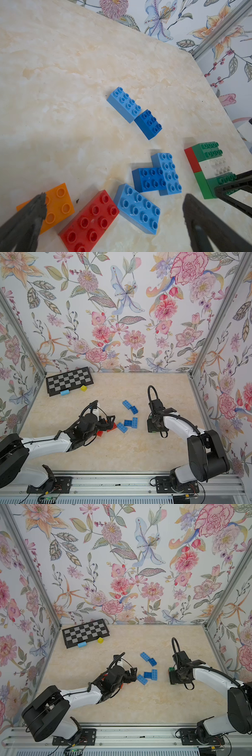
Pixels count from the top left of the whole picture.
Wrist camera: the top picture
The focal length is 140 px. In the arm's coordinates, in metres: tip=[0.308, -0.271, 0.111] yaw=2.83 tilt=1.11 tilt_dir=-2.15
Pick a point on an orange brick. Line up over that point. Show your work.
Orange brick: pixel (58, 206)
Where the gripper would land: (80, 210)
Offset right in the picture ≈ -0.025 m
Offset up in the picture ≈ 0.002 m
Picture right, in the arm's axes = (cos(yaw), sin(yaw)) = (cos(2.83), sin(2.83)) = (-0.952, 0.307)
Picture up, in the arm's axes = (-sin(yaw), cos(yaw)) = (-0.307, -0.952)
Move = offset right × picture right + offset up × picture up = -0.025 × (-0.952, 0.307) + 0.002 × (-0.307, -0.952) = (0.023, -0.010) m
Target = tip + move = (0.308, -0.271) + (0.023, -0.010) = (0.331, -0.281) m
Length of the move = √(0.023² + (-0.010)²) = 0.025 m
Lined up before the move (within 0.02 m)? 0.025 ≥ 0.02, so no
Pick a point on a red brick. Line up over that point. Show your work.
Red brick: pixel (90, 220)
Where the gripper would land: (80, 210)
Offset right in the picture ≈ 0.010 m
Offset up in the picture ≈ -0.008 m
Picture right, in the arm's axes = (cos(yaw), sin(yaw)) = (cos(2.83), sin(2.83)) = (-0.952, 0.307)
Picture up, in the arm's axes = (-sin(yaw), cos(yaw)) = (-0.307, -0.952)
Move = offset right × picture right + offset up × picture up = 0.010 × (-0.952, 0.307) + (-0.008) × (-0.307, -0.952) = (-0.007, 0.011) m
Target = tip + move = (0.308, -0.271) + (-0.007, 0.011) = (0.301, -0.260) m
Length of the move = √((-0.007)² + 0.011²) = 0.013 m
Lined up before the move (within 0.02 m)? 0.013 < 0.02, so yes
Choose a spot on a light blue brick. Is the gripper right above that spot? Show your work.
Light blue brick: pixel (138, 209)
Where the gripper would land: (80, 210)
Offset right in the picture ≈ 0.072 m
Offset up in the picture ≈ 0.002 m
Picture right, in the arm's axes = (cos(yaw), sin(yaw)) = (cos(2.83), sin(2.83)) = (-0.952, 0.307)
Picture up, in the arm's axes = (-sin(yaw), cos(yaw)) = (-0.307, -0.952)
Move = offset right × picture right + offset up × picture up = 0.072 × (-0.952, 0.307) + 0.002 × (-0.307, -0.952) = (-0.069, 0.020) m
Target = tip + move = (0.308, -0.271) + (-0.069, 0.020) = (0.239, -0.251) m
Length of the move = √((-0.069)² + 0.020²) = 0.072 m
Lined up (within 0.02 m)? 0.072 ≥ 0.02, so no
